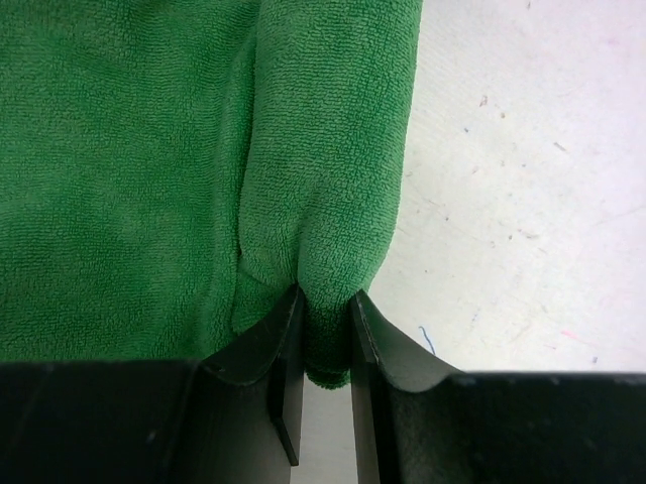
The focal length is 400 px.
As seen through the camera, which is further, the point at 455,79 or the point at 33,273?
the point at 455,79

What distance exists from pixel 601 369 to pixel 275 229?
0.26m

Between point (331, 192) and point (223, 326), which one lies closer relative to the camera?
point (331, 192)

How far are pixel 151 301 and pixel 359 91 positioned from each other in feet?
0.35

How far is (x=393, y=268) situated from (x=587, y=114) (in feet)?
0.55

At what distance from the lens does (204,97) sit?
152mm

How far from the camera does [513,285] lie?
0.23 meters

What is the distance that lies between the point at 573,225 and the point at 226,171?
21.5 centimetres

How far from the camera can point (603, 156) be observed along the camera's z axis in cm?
25.4

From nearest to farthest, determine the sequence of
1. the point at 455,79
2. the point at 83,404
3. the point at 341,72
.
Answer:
1. the point at 83,404
2. the point at 341,72
3. the point at 455,79

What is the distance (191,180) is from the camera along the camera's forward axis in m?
0.15

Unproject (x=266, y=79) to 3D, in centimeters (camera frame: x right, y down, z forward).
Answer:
(-2.3, -5.9, 13.9)

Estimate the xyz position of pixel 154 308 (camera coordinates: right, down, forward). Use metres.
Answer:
(-0.067, 0.023, 0.149)

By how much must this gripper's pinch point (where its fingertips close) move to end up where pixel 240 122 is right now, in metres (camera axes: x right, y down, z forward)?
(-0.033, -0.066, 0.001)

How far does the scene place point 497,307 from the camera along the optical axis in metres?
0.23

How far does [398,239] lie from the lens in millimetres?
198

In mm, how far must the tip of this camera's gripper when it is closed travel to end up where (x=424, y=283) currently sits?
75

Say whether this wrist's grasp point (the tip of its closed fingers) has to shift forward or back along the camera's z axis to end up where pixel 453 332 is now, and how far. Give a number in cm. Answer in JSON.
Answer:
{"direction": "forward", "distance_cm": 6.6}

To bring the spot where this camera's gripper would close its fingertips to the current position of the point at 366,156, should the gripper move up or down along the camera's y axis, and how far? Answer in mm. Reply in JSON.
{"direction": "up", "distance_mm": 47}

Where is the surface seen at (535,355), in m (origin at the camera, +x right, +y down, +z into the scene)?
(0.125, 0.065, 0.241)

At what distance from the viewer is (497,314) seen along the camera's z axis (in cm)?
22.7

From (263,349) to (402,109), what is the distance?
91mm

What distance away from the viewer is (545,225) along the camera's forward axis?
0.779 feet

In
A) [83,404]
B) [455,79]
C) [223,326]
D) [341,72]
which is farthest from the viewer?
[455,79]

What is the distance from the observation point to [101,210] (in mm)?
142

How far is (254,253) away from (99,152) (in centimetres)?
6.7

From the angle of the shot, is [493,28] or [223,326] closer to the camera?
[223,326]
